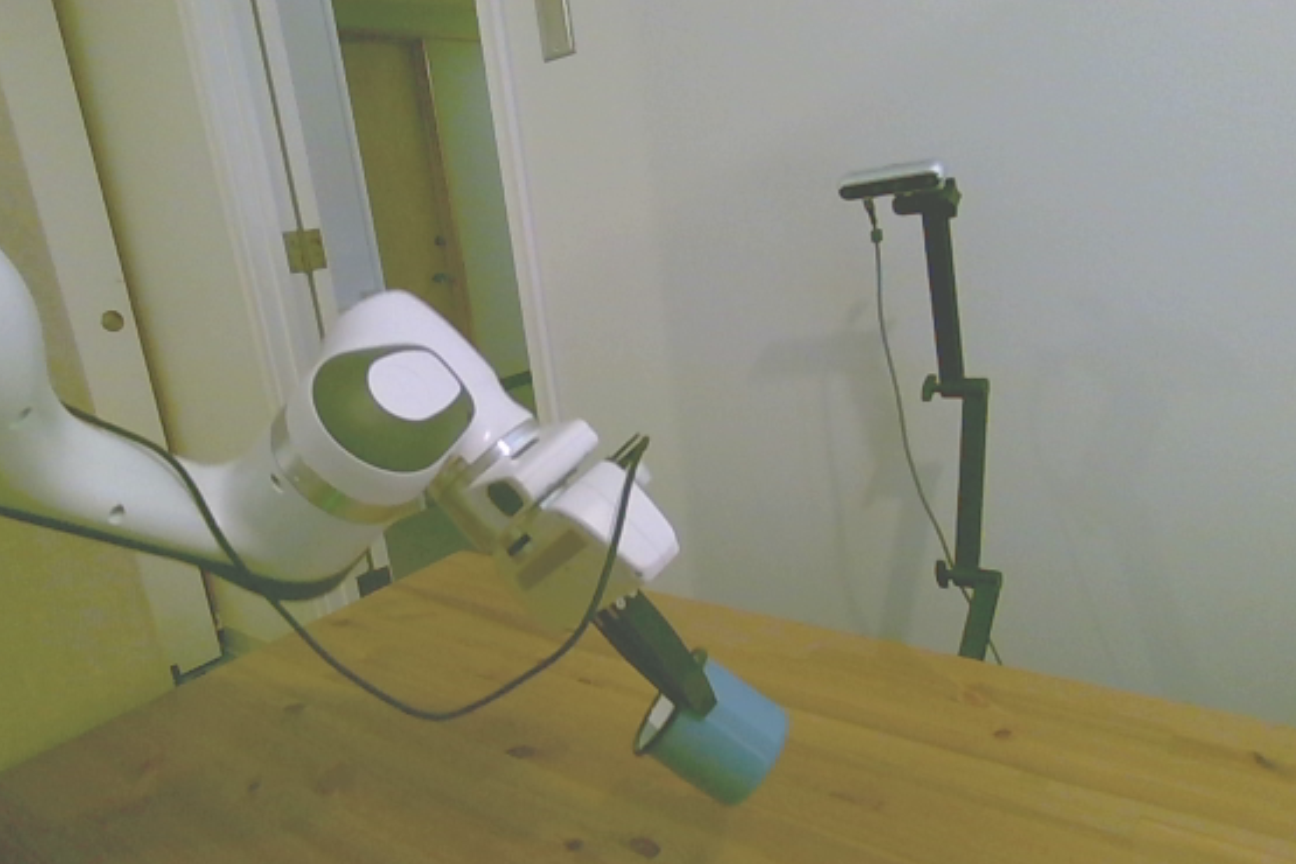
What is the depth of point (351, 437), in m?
0.500
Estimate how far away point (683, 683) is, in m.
0.610
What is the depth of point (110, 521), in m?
0.499
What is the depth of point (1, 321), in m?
0.390
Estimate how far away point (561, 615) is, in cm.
65.6
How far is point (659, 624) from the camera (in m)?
0.611
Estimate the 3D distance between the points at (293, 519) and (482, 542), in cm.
12.6
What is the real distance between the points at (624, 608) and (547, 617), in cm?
9.8
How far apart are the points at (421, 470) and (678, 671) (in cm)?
22.3
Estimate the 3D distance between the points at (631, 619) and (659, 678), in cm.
5.1
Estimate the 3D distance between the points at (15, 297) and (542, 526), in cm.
29.8
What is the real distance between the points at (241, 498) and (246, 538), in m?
0.024
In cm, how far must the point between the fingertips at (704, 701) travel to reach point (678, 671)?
3.3
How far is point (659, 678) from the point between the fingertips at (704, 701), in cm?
3.4
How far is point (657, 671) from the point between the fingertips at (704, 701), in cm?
3.9
